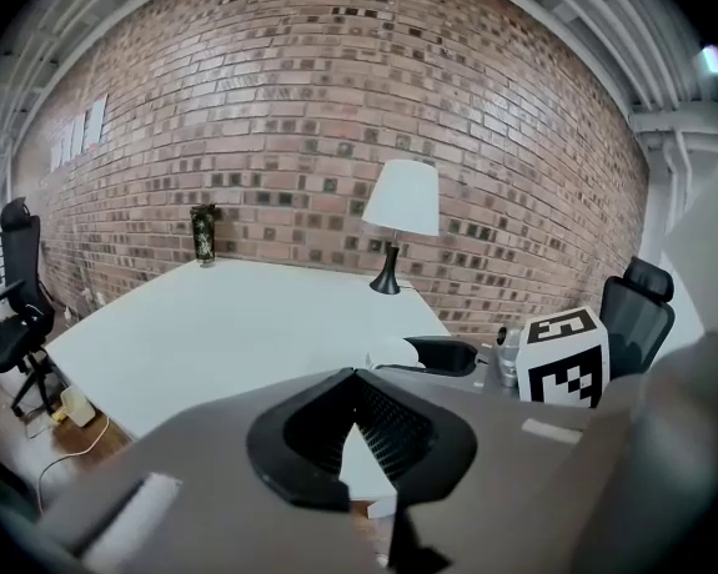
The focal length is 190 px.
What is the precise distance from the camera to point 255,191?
554mm

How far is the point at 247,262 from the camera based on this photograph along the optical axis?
0.622 m

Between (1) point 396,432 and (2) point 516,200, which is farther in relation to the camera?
(2) point 516,200

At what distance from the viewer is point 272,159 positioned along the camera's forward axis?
518 mm

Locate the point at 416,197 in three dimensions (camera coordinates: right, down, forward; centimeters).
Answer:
(13.9, -21.4, 41.6)

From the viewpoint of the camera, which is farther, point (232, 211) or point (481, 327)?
point (481, 327)

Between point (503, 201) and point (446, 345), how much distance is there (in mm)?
753

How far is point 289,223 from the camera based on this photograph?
0.608 metres

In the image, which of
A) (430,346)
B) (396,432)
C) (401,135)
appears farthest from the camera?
(401,135)

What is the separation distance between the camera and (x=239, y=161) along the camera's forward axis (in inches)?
19.96

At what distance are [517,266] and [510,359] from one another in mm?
878

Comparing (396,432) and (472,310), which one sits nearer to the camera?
(396,432)

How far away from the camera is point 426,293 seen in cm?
74.6

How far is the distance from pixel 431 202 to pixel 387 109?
15.31 inches

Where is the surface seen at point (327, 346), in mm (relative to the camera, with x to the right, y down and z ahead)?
(-55, 105, 323)

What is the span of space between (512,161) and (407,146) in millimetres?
462

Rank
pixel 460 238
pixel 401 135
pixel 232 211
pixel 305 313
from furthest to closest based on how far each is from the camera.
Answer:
pixel 460 238
pixel 232 211
pixel 401 135
pixel 305 313

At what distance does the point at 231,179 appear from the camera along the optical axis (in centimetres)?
52.7

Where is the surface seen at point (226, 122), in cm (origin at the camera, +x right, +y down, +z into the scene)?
(-46.5, -57.8, 44.3)

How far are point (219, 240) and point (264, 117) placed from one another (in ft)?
1.552

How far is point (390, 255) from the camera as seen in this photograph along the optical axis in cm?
55.7

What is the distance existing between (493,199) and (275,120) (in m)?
0.848

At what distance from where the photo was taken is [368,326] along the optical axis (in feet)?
1.318
